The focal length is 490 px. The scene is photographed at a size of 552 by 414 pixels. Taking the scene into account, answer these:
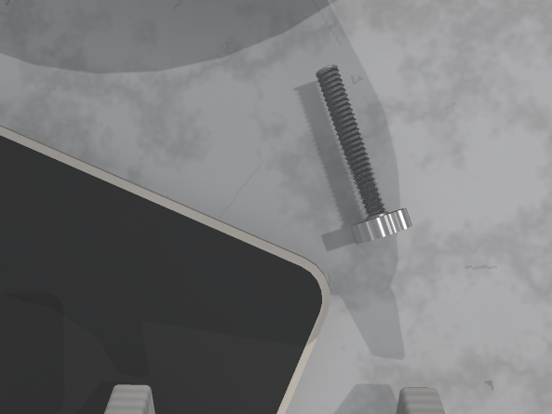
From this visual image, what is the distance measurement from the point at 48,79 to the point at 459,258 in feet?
0.396

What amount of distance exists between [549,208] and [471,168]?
0.022 meters

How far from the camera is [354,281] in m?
0.128

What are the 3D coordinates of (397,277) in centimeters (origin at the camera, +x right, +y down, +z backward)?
(3.1, 1.8, -12.7)

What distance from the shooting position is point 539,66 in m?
0.126

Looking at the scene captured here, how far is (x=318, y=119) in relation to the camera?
13.1cm

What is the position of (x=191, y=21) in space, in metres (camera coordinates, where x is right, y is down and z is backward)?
(-0.023, -0.050, -0.134)

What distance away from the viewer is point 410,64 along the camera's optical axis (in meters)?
0.129

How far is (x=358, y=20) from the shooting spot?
0.130 meters

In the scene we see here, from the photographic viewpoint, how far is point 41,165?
0.128 m

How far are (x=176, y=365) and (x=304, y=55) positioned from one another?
8.7cm

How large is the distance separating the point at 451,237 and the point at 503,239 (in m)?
0.013

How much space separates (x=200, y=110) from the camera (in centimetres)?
13.3

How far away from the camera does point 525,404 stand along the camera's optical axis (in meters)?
0.124

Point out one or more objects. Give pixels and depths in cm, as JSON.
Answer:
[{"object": "phone", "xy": [128, 300], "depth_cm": 12.5}, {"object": "bolt", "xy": [358, 163], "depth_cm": 12.0}]
